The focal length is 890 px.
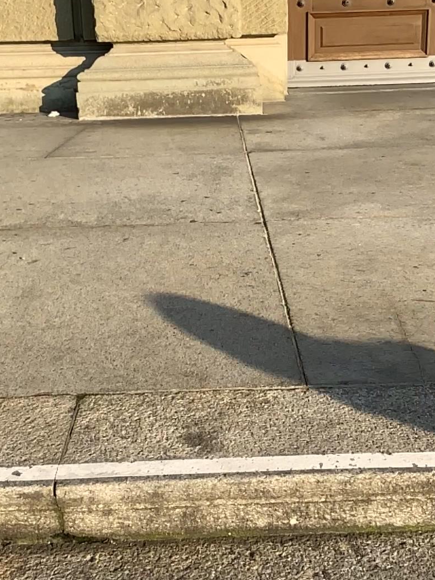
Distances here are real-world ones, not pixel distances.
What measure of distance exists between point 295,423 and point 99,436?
376 millimetres

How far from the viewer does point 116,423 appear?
1.75 metres

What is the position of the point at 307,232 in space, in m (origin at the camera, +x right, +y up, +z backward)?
(0.31, 0.20, -3.03)

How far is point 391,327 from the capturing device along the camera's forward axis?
2203mm

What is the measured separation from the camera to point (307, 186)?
3.66m

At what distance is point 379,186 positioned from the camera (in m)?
3.62

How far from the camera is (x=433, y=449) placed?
161 centimetres

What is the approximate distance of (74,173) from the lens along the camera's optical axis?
4.00 metres

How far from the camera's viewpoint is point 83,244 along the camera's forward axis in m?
2.96

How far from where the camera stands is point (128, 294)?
2488mm

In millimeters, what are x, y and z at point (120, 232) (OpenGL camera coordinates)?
(-338, 203, -3087)

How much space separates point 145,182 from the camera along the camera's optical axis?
149 inches

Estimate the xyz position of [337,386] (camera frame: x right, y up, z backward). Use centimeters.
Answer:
(25, -20, -190)
